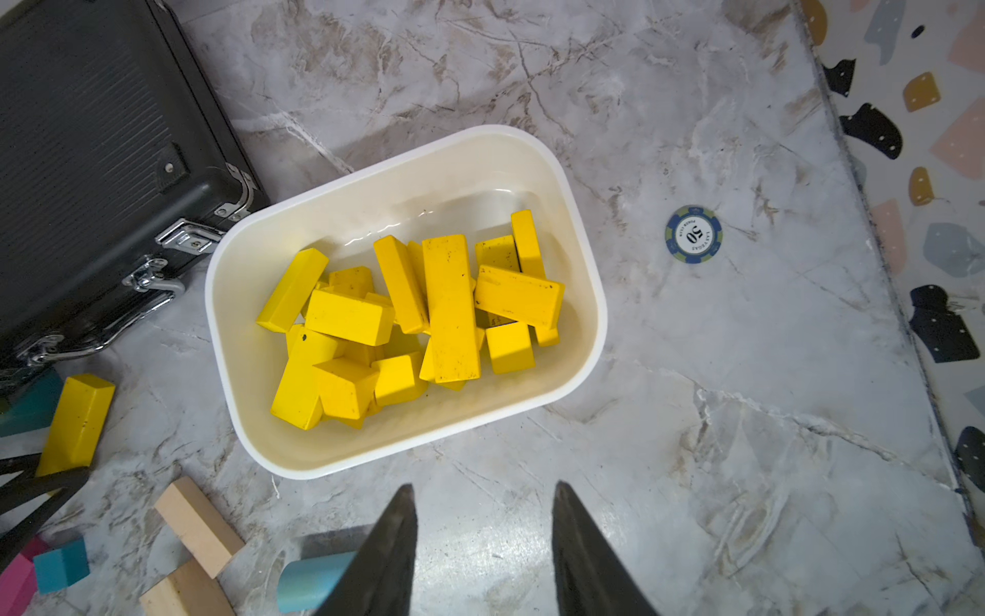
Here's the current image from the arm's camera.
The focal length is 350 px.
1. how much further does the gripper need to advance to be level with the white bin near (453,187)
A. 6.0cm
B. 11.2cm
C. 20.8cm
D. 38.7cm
C
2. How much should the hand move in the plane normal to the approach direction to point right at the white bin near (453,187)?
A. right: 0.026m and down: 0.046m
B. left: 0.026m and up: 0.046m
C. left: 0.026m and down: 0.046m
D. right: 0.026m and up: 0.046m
B
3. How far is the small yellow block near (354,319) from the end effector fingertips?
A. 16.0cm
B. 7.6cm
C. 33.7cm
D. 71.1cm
A
